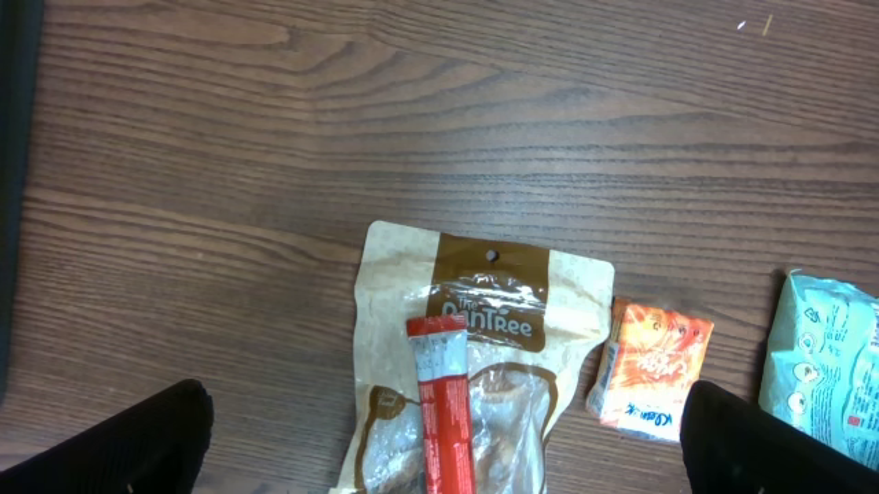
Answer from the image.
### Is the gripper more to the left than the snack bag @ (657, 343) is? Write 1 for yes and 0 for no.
1

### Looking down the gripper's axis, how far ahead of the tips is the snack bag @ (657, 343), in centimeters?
About 13.6 cm.

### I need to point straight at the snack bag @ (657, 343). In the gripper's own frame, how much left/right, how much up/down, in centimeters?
12.5 cm right, 9.0 cm down.

